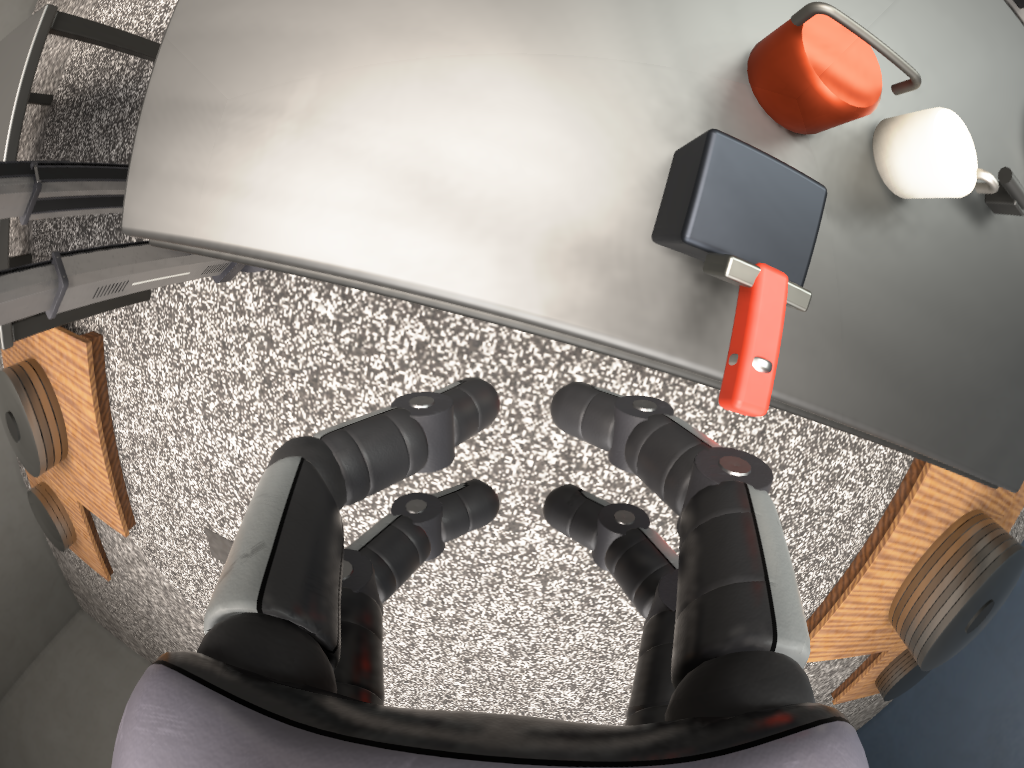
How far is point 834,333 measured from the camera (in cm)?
35.1

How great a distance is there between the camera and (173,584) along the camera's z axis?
5.922ft

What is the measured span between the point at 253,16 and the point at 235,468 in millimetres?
1614

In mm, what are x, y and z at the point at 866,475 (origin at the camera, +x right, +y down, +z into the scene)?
(1457, 376, 1270)

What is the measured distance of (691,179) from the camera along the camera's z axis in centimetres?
25.4

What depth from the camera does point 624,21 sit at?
0.895 ft

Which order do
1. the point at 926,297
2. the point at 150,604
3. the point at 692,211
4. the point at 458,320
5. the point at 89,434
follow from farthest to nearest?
the point at 150,604
the point at 89,434
the point at 458,320
the point at 926,297
the point at 692,211

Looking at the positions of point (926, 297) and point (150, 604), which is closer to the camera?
point (926, 297)

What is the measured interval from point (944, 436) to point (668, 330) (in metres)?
0.502

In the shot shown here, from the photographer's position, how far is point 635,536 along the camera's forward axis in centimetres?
11.0

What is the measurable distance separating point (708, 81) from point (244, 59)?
0.474 m

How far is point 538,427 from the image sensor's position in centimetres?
127.9

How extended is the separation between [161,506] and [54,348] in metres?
1.013

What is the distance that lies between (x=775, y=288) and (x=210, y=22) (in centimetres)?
63.8

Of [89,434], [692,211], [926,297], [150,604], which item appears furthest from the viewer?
[150,604]

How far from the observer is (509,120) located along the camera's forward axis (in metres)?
0.315

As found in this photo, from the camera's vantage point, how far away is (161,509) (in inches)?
62.33

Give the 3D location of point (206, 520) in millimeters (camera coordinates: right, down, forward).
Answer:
(-1449, 647, 1557)

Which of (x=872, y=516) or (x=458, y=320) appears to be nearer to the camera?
(x=458, y=320)

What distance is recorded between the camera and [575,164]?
32.4 centimetres

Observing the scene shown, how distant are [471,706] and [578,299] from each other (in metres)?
2.430

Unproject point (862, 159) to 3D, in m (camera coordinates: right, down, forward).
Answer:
(0.368, -0.235, 0.287)

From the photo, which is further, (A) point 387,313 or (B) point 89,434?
(B) point 89,434
